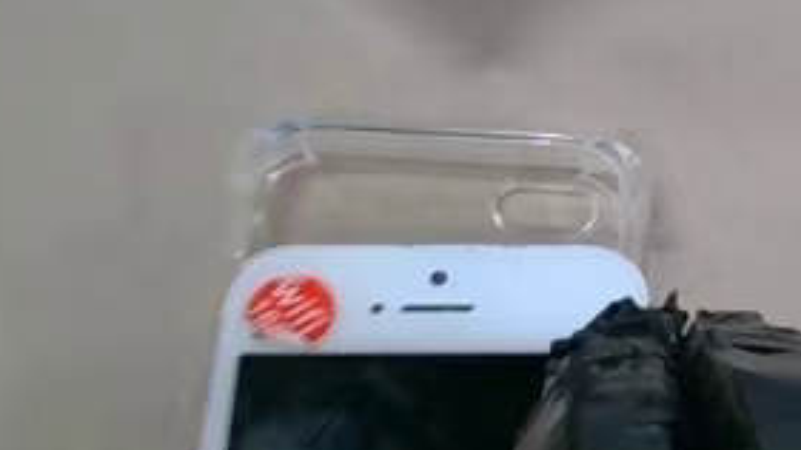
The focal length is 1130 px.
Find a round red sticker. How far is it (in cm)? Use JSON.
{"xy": [292, 309], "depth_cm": 15.0}
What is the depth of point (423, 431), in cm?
14.4
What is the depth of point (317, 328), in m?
0.149
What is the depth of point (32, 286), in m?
0.157
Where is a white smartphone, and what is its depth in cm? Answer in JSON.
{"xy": [374, 394], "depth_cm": 14.5}
